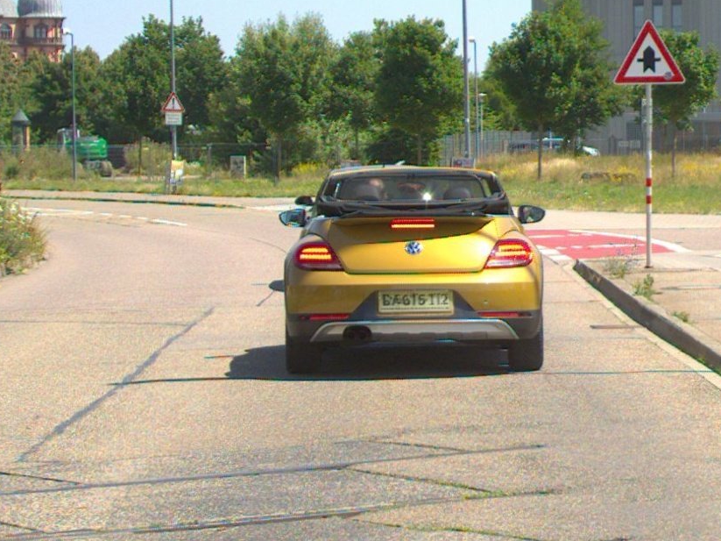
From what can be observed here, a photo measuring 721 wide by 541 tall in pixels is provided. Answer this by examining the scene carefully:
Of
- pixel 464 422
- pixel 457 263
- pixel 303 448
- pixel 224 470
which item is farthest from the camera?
pixel 457 263

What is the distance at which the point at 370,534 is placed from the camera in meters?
12.3

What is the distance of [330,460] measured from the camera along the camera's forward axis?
600 inches

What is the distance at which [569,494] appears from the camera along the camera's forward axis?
1356 centimetres

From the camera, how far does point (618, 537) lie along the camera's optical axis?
1199 centimetres

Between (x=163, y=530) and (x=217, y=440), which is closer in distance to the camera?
(x=163, y=530)

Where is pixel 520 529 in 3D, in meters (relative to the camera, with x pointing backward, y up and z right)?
(-12.31, -1.05, 0.66)

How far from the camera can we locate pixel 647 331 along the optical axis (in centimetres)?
2592

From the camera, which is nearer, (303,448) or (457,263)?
(303,448)

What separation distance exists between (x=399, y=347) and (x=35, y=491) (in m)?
6.33

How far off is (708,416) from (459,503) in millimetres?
3850

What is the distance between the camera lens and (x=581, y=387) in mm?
19482

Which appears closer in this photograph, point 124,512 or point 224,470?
point 124,512

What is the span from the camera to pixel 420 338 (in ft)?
64.6

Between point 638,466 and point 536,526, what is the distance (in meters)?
2.08

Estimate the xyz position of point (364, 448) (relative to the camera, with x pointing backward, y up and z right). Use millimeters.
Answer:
(-16012, -939, 23)

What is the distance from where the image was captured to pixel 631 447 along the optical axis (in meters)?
15.4

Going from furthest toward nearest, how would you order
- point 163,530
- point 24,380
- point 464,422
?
point 24,380 > point 464,422 > point 163,530

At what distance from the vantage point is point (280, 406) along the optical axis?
720 inches

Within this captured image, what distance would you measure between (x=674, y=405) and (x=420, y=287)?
2.30 metres

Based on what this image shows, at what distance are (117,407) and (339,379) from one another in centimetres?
219

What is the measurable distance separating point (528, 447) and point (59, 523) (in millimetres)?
3557

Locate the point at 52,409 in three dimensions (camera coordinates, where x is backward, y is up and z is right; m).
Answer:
(-18.60, -0.85, -1.90)
